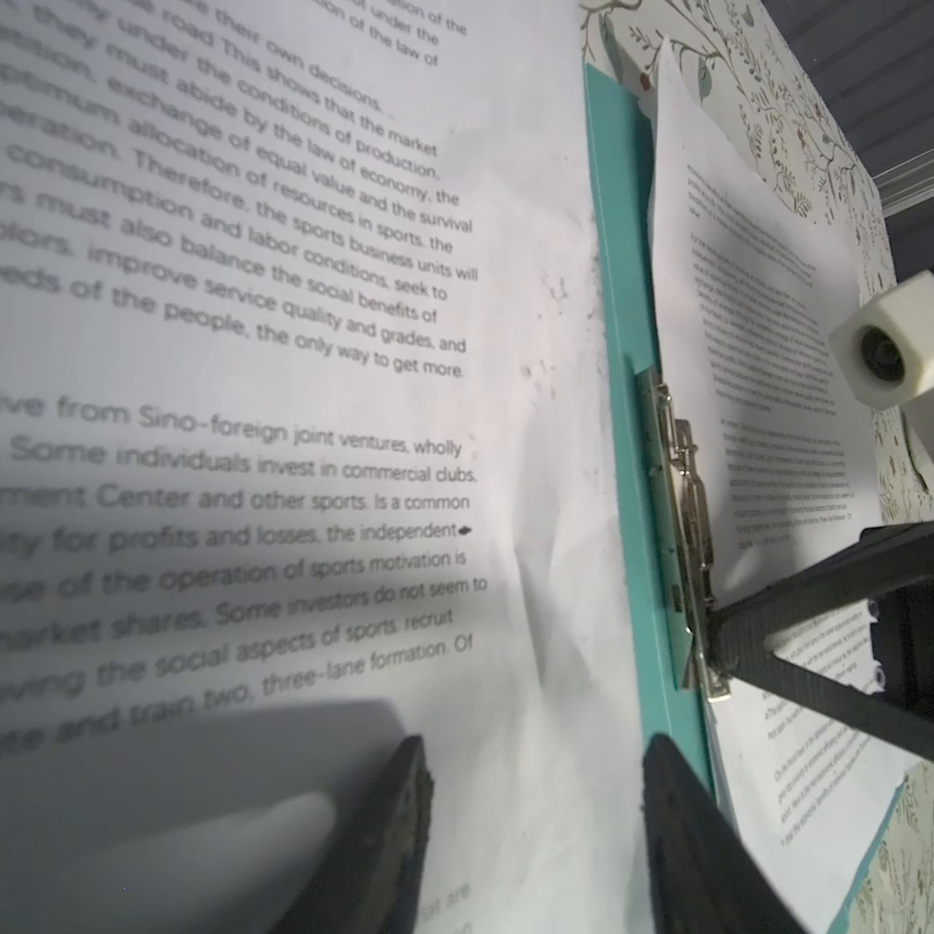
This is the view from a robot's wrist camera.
Query: The metal clip at x=682, y=518 sideways from the fingers: how far? I need it in centimetres. Tell me briefly.
Result: 5.0 cm to the right, more or less.
Query: How far forward of the tool tip is the metal clip at x=682, y=518, along the tool axis? I need it in centimetres. Answer in a sentence.
Result: It's 8.1 cm.
